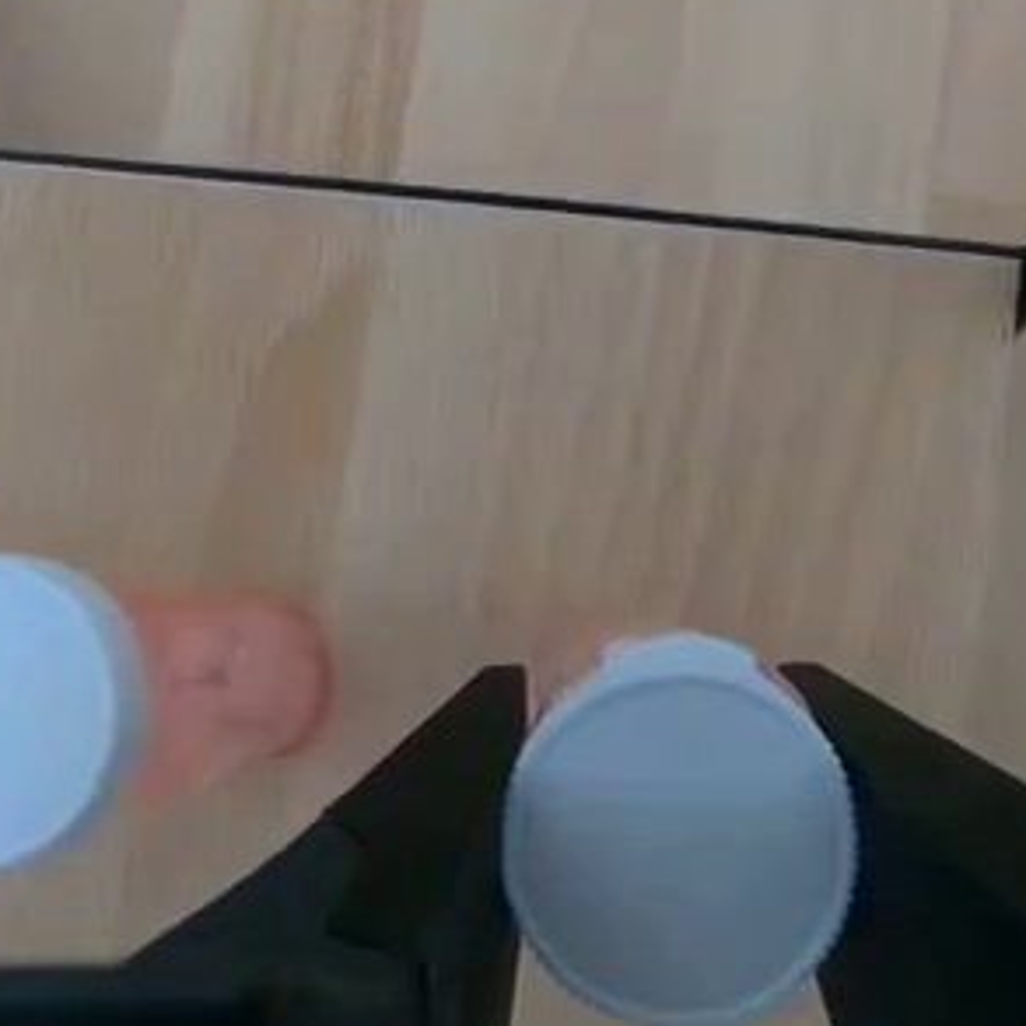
Any idea how wide the white cap at x=681, y=807 is? (in cm)
Answer:
2.6
